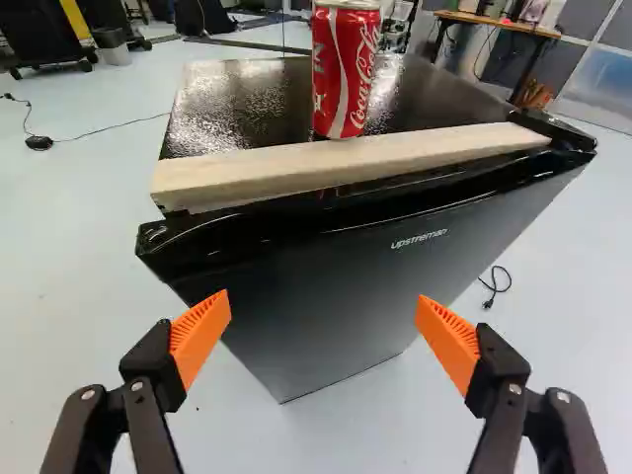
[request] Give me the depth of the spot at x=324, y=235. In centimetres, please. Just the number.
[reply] 22.4
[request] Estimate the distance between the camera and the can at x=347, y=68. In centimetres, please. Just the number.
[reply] 20.1
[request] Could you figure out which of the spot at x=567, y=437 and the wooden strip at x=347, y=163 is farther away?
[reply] wooden strip at x=347, y=163
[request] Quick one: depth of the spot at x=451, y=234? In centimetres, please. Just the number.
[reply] 29.7
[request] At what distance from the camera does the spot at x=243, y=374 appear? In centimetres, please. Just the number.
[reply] 75.9
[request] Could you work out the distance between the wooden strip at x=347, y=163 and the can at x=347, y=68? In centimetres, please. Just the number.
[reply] 7.7
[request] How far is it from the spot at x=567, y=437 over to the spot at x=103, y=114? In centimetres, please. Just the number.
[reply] 302.2
